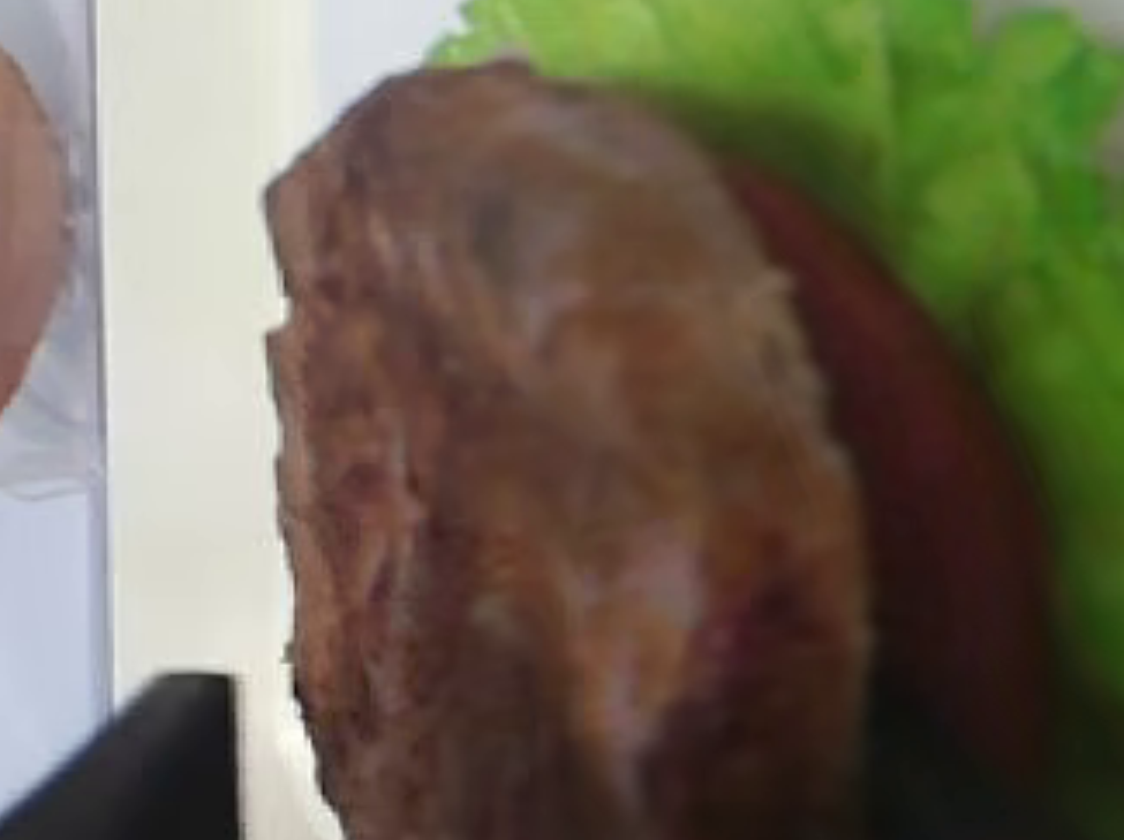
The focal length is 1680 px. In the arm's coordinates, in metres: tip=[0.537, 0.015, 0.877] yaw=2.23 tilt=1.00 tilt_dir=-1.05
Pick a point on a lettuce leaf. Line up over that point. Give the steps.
Lettuce leaf: pixel (1118, 309)
Where the gripper would land: (532, 757)
Offset right in the image ≈ 0.024 m
Offset up in the image ≈ 0.034 m
Image right, in the arm's axes = (cos(yaw), sin(yaw)) = (cos(2.23), sin(2.23)) = (-0.612, 0.790)
Image up, in the arm's axes = (-sin(yaw), cos(yaw)) = (-0.790, -0.612)
Move = offset right × image right + offset up × image up = 0.024 × (-0.612, 0.790) + 0.034 × (-0.790, -0.612) = (-0.042, -0.002) m
Goal = tip + move = (0.537, 0.015) + (-0.042, -0.002) = (0.495, 0.013) m
Length of the move = √((-0.042)² + (-0.002)²) = 0.042 m
Lined up before moving (within 0.02 m)? 0.042 ≥ 0.02, so no
